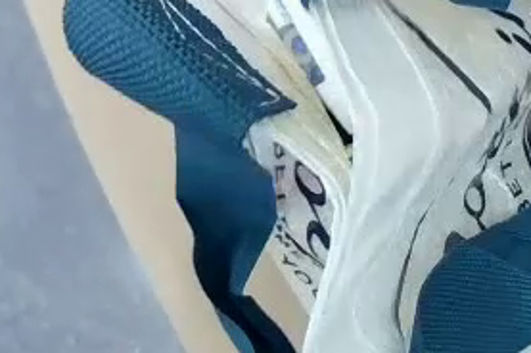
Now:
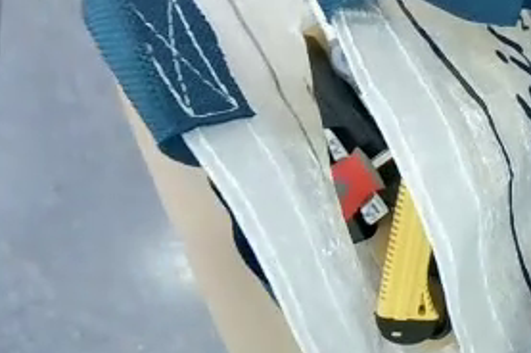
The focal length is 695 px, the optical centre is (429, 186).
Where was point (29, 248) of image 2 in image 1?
[16, 256]
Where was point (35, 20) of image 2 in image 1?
[7, 24]
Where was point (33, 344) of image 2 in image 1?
out of view
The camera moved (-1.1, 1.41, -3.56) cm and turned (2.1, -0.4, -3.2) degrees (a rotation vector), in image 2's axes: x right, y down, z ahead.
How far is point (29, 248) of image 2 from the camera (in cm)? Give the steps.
In image 1: (16, 256)
Lens distortion: too large to triangulate
Depth: about 137.7 cm
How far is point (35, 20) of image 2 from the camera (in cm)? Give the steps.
In image 1: (7, 24)
Lens distortion: too large to triangulate
Depth: about 130.2 cm
